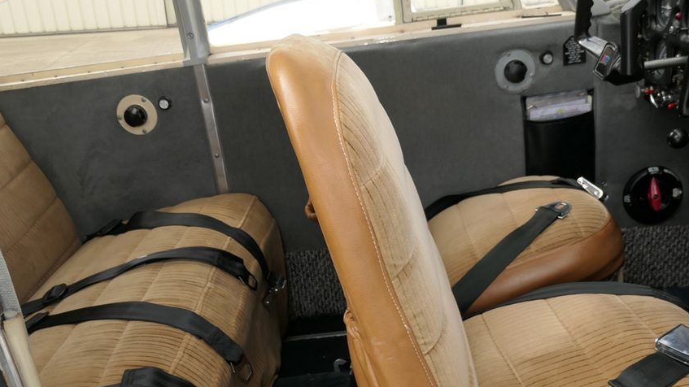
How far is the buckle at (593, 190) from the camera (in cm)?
139.7
